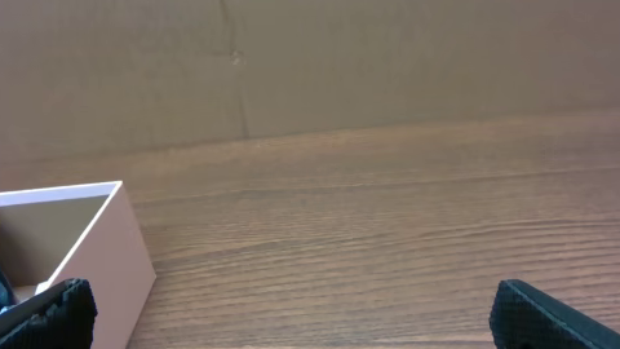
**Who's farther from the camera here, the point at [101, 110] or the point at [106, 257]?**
The point at [101, 110].

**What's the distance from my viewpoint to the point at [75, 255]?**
26 centimeters.

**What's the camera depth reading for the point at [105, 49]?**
56 centimeters.

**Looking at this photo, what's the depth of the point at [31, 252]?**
37 centimeters.

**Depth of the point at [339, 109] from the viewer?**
61 centimeters.

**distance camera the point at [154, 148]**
64 centimeters.

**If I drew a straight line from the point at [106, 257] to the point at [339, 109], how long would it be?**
40 centimeters.

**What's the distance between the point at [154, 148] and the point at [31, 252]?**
30 centimeters.

